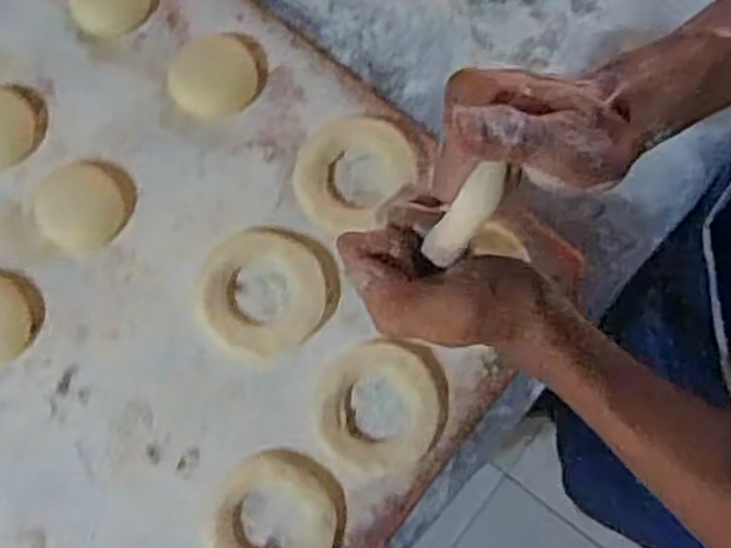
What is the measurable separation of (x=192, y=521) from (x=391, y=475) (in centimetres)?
11.9

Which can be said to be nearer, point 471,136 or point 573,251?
point 471,136

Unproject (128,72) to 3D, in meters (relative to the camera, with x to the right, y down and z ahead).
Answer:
(-0.154, -0.131, 0.520)

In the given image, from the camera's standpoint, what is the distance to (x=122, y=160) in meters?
0.512

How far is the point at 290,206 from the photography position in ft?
1.676

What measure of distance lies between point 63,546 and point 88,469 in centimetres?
4.5

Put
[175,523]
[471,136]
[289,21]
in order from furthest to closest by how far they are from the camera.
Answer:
[289,21] > [175,523] > [471,136]

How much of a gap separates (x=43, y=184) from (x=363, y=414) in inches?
9.66

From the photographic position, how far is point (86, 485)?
1.594 feet

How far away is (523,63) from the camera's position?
541mm

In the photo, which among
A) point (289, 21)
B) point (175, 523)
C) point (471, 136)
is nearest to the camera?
point (471, 136)

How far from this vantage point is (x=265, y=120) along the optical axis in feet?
1.700

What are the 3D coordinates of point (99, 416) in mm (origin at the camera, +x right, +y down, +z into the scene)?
(-162, 87, 492)

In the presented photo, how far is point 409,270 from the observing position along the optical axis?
0.390 m

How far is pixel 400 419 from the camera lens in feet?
1.600

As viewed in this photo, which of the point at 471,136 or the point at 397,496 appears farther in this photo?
the point at 397,496

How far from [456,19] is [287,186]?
0.532ft

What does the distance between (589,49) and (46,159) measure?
361 millimetres

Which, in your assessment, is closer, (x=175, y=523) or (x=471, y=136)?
(x=471, y=136)

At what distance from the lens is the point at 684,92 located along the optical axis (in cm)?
36.8

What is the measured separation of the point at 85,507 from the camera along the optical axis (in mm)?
484

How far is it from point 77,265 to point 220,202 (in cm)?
9.7

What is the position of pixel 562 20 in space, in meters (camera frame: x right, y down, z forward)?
(0.131, -0.169, 0.539)
